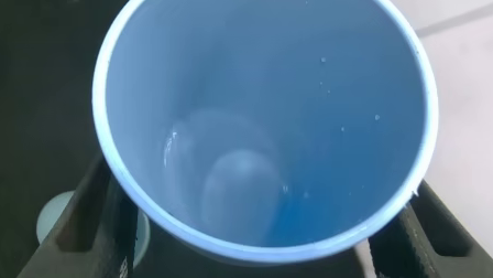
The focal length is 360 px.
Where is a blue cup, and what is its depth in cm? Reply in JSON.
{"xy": [227, 55], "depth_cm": 11.9}
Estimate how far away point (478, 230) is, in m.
0.49
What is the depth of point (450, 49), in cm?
40.8
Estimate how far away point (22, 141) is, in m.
0.33
